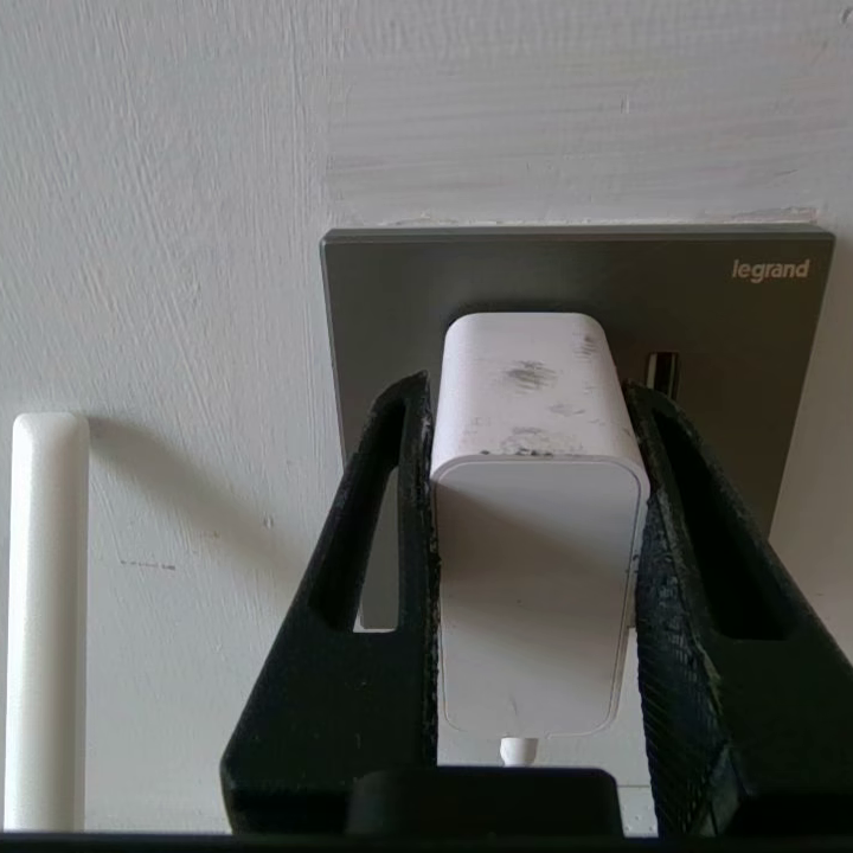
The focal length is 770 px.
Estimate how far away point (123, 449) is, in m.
0.16
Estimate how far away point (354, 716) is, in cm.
7.3
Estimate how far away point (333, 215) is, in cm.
13.3
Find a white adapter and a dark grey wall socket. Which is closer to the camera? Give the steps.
White adapter: at (539, 481), depth ≈ 10.1 cm
Dark grey wall socket: at (698, 292), depth ≈ 12.9 cm
Compare the depths: 10.1 < 12.9
Answer: white adapter
